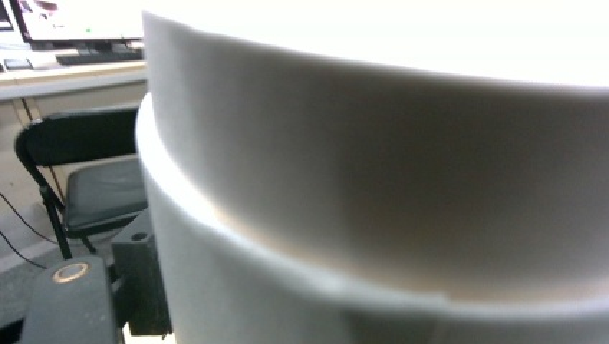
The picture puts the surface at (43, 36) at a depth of 4.3 feet.
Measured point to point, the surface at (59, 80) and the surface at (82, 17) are 1.3 feet apart.
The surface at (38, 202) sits 4.1 feet from the camera.
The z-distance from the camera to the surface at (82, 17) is 4.5 feet.
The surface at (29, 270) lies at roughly 4.0 feet from the camera.
